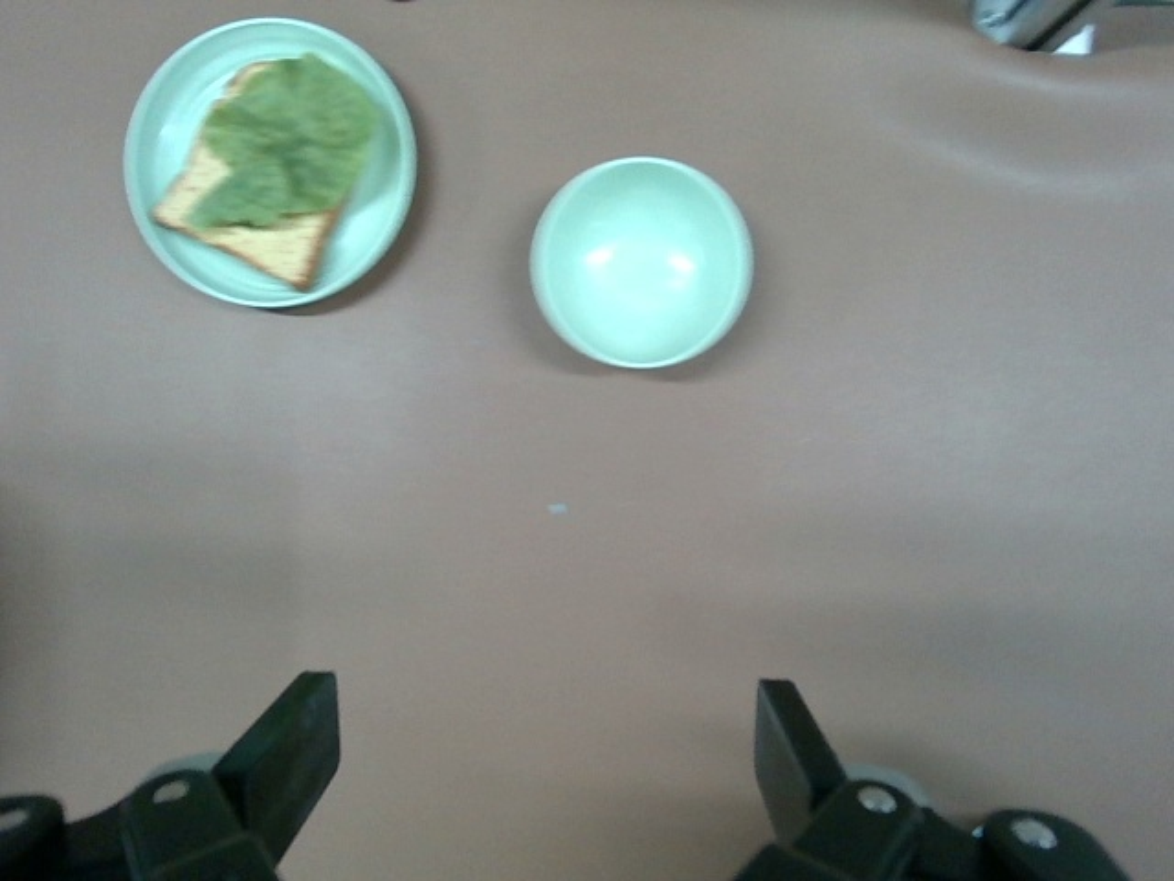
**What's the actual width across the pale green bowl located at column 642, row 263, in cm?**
14.2 cm

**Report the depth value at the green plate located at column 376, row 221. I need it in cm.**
50.1 cm

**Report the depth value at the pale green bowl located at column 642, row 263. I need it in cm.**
49.4 cm

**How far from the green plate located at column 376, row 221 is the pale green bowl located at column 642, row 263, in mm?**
190 mm

